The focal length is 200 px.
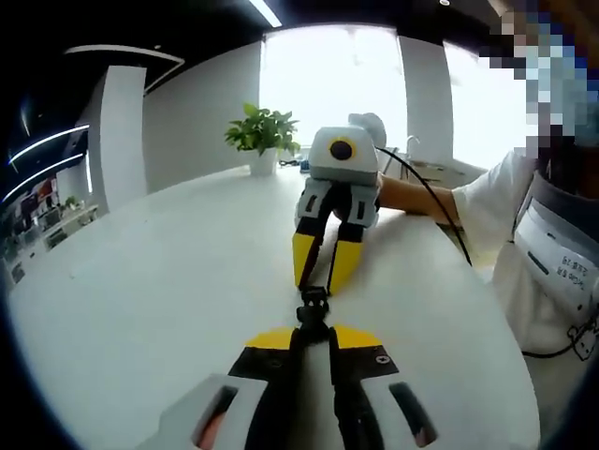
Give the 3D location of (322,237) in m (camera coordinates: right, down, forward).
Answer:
(0.015, 0.002, 0.204)

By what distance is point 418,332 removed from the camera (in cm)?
12.1

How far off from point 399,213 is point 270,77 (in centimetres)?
260.8

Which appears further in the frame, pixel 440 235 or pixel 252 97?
pixel 252 97

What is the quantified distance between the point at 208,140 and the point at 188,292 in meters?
2.82

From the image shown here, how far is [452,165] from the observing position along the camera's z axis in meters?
1.94

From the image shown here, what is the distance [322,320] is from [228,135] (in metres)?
1.02

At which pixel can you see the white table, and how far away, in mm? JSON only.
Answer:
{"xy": [141, 281], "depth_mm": 171}

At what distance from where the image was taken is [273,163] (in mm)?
931

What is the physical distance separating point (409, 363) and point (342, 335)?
0.180 feet

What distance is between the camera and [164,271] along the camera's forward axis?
195mm

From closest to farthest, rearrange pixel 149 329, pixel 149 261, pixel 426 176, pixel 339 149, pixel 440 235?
pixel 149 329, pixel 339 149, pixel 149 261, pixel 440 235, pixel 426 176

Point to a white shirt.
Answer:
[494,208]

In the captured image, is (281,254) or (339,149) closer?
(339,149)

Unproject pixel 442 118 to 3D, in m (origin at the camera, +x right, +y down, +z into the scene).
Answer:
(1.662, -1.454, 1.726)

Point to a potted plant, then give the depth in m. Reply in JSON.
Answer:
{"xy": [262, 133], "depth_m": 0.832}

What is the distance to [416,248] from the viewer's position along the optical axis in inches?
9.23

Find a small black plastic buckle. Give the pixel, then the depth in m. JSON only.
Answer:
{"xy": [313, 311], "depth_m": 0.137}

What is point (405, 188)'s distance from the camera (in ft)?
1.06

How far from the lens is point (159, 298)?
0.499 ft

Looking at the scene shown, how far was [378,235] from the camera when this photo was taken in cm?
27.2

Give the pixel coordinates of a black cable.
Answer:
(440, 202)
